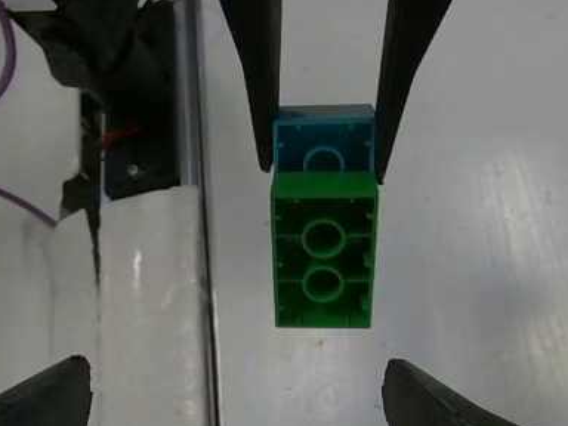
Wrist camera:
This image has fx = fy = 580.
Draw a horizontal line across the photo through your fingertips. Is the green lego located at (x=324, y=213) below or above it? In the photo, the green lego located at (x=324, y=213) is above the fingertips.
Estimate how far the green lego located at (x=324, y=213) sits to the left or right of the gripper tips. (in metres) Looks like 0.025 metres to the right.
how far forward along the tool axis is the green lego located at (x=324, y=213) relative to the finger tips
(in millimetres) Estimated 49 millimetres.
